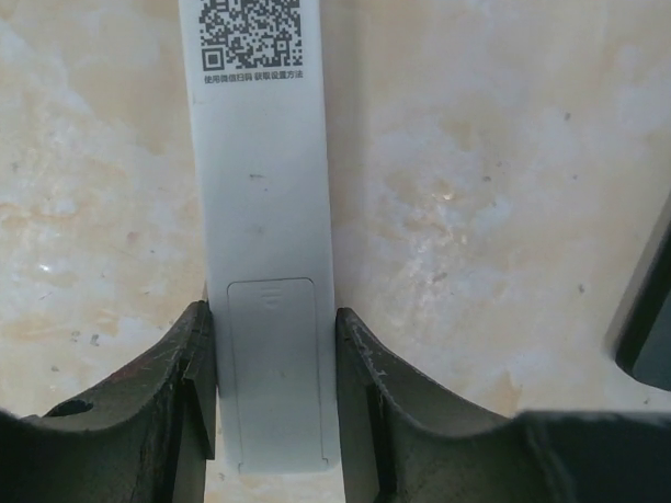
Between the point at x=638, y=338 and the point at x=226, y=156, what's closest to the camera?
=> The closer one is the point at x=226, y=156.
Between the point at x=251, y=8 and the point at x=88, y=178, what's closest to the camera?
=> The closer one is the point at x=251, y=8.
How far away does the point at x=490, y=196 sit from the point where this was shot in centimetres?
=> I'd say 15.0 centimetres.
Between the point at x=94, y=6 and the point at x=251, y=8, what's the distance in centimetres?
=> It comes to 5.2 centimetres.
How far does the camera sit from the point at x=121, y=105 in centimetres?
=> Roughly 13.7 centimetres.
